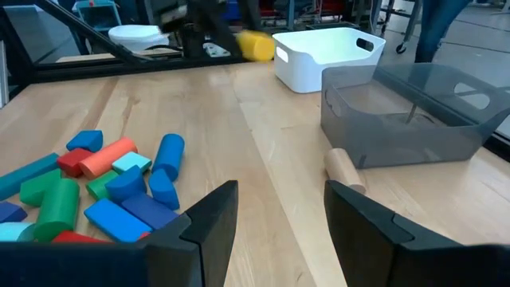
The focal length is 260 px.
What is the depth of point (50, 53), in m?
3.225
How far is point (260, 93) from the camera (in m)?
0.500
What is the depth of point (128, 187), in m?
0.266
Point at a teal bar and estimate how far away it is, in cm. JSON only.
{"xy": [43, 166], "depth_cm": 31.2}
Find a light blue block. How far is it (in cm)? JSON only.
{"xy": [131, 159], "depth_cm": 31.6}
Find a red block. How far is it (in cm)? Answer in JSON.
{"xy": [68, 160], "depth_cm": 30.9}
